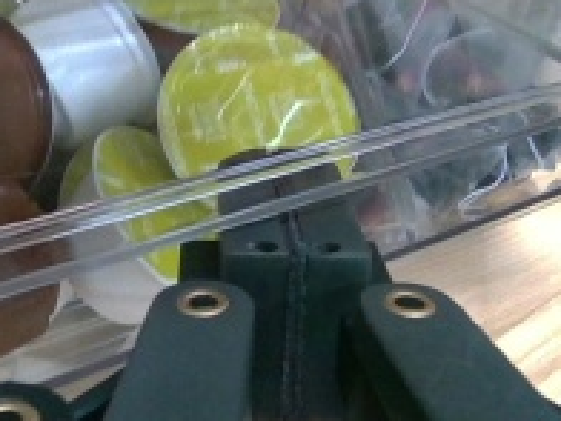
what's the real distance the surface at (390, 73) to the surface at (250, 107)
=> About 0.08m.
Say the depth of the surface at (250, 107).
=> About 0.16m.
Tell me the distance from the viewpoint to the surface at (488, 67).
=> About 0.25m.
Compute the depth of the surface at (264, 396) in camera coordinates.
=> About 0.09m.
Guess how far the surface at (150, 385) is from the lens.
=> About 0.06m.
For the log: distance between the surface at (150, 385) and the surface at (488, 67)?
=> About 0.22m.
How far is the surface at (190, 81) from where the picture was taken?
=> About 0.15m.
